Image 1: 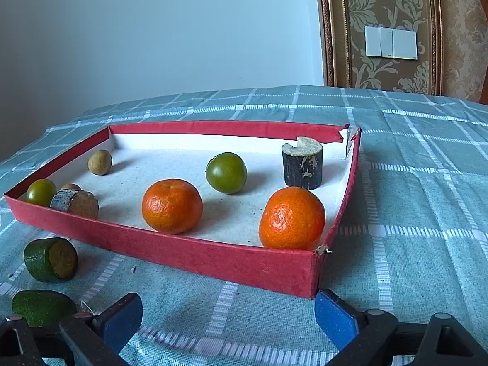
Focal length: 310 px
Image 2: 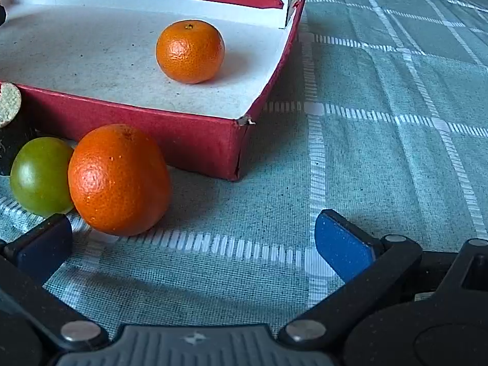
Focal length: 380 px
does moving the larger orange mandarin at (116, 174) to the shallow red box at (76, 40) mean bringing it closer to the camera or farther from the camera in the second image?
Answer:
farther
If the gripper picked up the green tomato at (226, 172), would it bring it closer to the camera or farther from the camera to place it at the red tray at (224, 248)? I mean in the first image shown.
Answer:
closer
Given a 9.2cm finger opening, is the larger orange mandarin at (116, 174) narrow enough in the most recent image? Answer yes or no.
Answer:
yes
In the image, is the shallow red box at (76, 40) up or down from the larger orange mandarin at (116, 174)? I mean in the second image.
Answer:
up
